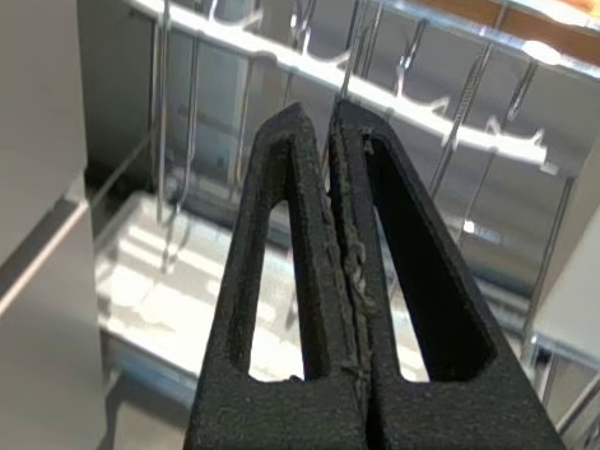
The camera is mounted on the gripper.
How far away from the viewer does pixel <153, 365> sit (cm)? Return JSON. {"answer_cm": 76.7}
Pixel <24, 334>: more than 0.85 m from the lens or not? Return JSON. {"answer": false}
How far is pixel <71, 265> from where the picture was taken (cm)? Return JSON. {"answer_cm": 57.4}
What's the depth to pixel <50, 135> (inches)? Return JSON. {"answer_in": 18.2}
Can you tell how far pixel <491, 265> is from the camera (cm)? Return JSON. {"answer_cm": 101.0}
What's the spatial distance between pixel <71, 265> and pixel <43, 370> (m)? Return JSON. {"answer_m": 0.083}
